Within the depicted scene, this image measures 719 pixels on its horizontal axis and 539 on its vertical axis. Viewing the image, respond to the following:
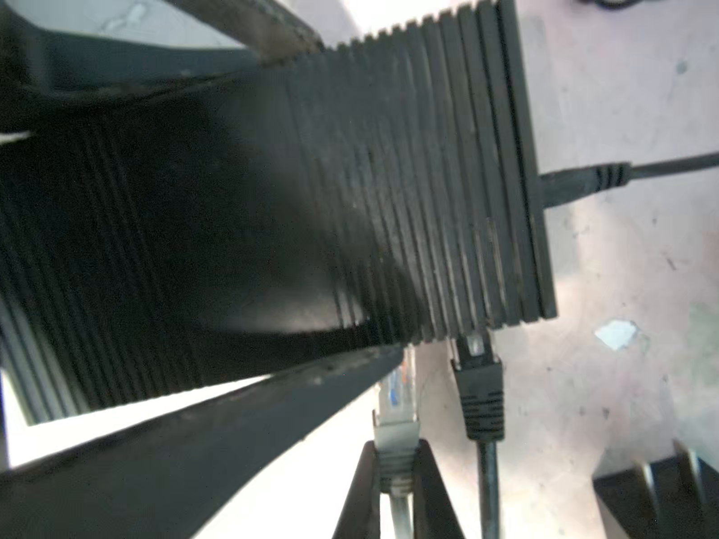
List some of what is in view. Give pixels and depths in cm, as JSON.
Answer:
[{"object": "round power lead", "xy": [580, 179], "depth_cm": 7.2}, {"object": "black plug", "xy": [480, 392], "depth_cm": 7.9}, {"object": "grey plug", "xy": [396, 411], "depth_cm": 8.5}, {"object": "switch", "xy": [327, 187], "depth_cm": 7.0}]

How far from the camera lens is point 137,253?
0.259ft

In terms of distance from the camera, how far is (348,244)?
7.0 centimetres

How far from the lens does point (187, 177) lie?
0.075 meters

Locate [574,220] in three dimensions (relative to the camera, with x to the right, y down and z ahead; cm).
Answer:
(6.6, -1.4, 8.6)

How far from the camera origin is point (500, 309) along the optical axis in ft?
0.215

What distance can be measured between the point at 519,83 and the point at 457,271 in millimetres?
38

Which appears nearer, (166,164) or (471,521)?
(166,164)

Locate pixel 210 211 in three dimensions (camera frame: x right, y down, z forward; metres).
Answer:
(-0.034, -0.012, 0.075)

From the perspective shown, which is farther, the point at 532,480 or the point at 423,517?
the point at 532,480

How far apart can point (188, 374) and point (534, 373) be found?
101 mm

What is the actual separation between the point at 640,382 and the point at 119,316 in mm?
152

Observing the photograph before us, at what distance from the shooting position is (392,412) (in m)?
0.085

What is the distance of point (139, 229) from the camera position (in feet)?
0.256

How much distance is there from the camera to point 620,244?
85 millimetres

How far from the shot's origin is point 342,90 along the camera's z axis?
67 millimetres

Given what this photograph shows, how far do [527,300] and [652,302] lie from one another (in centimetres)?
5.8
